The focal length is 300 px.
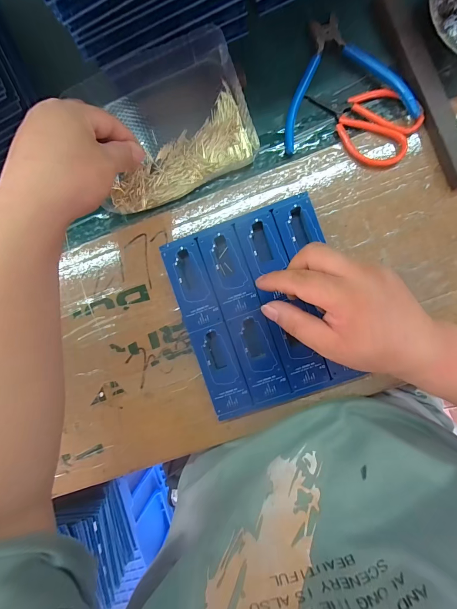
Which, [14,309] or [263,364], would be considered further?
[263,364]

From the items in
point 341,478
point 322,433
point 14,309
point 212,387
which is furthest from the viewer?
point 212,387

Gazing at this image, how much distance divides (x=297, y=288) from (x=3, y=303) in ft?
0.671

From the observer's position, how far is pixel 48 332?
231 millimetres

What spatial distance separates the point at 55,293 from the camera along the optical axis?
9.32 inches

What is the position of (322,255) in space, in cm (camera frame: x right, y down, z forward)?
(7.1, -3.7, 22.6)

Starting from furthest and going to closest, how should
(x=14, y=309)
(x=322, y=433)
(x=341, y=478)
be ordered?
(x=322, y=433), (x=341, y=478), (x=14, y=309)

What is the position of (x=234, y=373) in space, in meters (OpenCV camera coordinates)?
(0.006, 0.071, 0.310)

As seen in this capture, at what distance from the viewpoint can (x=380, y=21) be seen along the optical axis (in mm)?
307

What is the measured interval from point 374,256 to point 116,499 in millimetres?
666

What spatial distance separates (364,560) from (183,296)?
25.7cm

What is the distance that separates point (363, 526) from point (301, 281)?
0.194m

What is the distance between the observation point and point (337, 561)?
0.215 m

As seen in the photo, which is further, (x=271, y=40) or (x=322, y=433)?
(x=271, y=40)

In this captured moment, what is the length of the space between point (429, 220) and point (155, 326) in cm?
31.0

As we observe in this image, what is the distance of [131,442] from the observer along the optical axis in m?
0.339

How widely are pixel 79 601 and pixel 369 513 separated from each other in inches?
8.53

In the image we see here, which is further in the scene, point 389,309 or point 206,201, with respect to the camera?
point 206,201

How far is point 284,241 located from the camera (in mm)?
304

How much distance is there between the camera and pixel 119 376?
34.0 cm

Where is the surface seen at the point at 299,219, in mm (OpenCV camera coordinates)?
(71, -85, 302)

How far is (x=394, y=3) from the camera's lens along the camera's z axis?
0.297 metres

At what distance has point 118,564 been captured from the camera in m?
0.565
